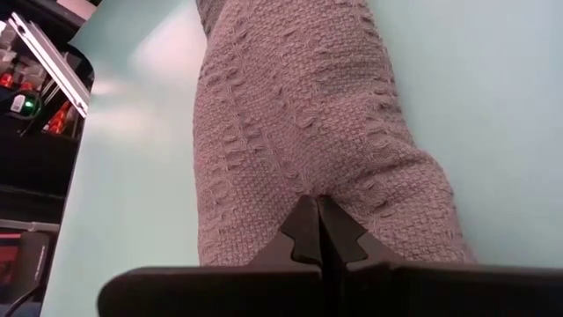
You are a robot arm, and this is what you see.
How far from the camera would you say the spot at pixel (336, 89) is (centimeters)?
The camera is 12.6 centimeters from the spot at pixel (336, 89).
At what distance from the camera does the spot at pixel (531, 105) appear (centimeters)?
I'd estimate 9.9 centimeters.
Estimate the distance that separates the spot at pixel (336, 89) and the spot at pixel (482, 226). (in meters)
About 0.076 meters.
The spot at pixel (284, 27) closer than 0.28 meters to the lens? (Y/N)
Y.
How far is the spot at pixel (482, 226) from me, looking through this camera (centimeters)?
The camera is 9.6 centimeters from the spot at pixel (482, 226).
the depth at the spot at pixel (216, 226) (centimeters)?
Close to 13.1 centimeters.
